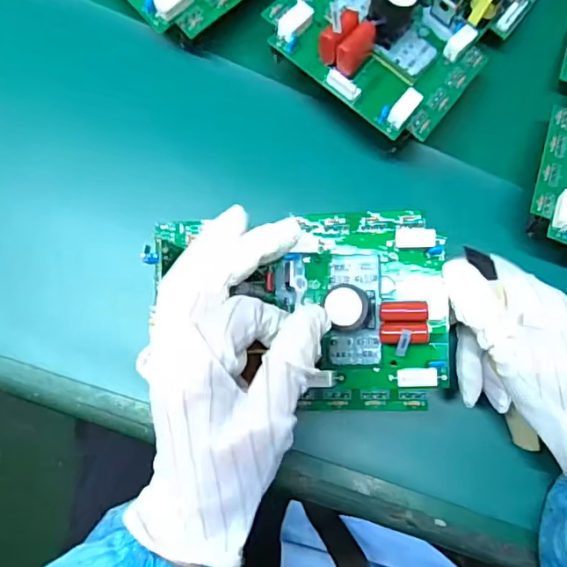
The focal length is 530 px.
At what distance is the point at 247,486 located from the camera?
232 millimetres

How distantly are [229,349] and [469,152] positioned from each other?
0.754ft

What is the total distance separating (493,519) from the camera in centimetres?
32.0

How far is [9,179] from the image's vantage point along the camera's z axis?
1.267 ft

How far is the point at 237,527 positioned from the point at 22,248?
0.247m

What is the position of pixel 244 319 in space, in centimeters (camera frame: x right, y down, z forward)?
(-1.6, 1.7, 24.3)

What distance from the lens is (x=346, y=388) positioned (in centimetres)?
30.5

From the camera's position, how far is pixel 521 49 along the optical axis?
0.379 metres

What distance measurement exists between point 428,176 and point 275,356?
18.8cm

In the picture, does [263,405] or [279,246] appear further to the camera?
[279,246]

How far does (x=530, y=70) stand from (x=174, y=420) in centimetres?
33.8

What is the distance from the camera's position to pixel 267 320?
25.3cm

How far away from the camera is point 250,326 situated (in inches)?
9.66

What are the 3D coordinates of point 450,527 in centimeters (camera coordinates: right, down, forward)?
(11.0, 16.2, 32.5)

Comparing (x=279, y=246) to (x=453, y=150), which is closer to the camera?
(x=279, y=246)

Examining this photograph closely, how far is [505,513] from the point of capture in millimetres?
319

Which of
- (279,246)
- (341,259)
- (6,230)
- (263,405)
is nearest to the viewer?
(263,405)

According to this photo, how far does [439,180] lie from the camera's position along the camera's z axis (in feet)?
1.165

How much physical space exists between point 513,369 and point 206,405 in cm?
16.2

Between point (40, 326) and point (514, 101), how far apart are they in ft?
1.165

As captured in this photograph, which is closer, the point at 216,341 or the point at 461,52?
the point at 216,341

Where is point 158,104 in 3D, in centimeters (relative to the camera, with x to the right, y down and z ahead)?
(-8.2, -12.0, 39.3)

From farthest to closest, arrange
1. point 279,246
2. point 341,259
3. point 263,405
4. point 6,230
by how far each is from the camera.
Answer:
point 6,230, point 341,259, point 279,246, point 263,405
